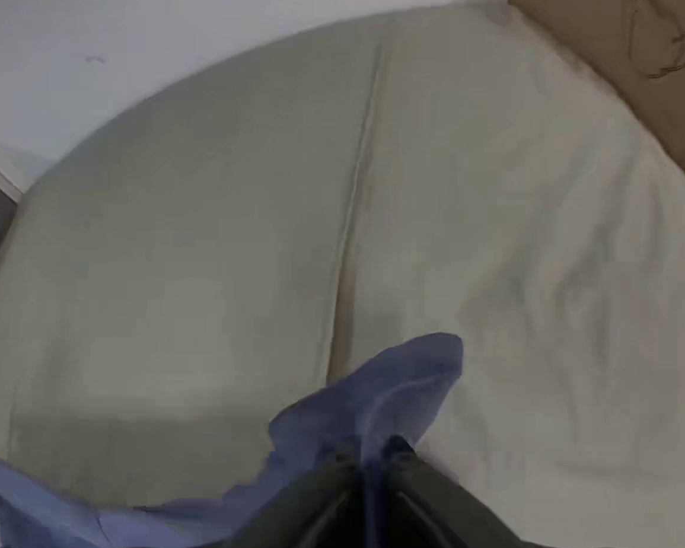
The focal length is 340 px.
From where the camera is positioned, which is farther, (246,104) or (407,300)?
(246,104)

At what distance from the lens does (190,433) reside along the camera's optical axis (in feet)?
0.750

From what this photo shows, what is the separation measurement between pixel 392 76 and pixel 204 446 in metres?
0.460

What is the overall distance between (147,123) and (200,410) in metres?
0.588

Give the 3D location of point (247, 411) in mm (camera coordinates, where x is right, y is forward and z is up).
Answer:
(-71, 226, -99)

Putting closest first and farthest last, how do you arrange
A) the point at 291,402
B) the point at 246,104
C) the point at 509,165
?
1. the point at 291,402
2. the point at 509,165
3. the point at 246,104

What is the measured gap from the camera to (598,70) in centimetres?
33.3

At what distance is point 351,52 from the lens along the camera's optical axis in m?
0.468

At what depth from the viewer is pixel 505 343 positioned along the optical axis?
0.202 m

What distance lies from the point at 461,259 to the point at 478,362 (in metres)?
0.079

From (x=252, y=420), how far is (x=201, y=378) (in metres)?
0.061

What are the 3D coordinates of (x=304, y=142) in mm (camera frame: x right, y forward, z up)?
(-44, 360, 147)

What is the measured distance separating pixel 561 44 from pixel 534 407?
0.555 meters

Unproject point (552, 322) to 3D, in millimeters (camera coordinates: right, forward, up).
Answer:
(144, 199, -31)

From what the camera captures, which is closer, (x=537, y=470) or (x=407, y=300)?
(x=537, y=470)

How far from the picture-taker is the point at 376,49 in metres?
0.455

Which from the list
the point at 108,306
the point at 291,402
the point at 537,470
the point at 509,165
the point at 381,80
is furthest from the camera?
the point at 381,80

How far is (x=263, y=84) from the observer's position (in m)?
0.479

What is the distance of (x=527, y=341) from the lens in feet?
0.651

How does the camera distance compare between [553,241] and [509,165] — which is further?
[509,165]

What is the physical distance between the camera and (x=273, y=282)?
0.902 feet

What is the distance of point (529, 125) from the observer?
0.974 ft

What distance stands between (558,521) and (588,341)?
0.122 m
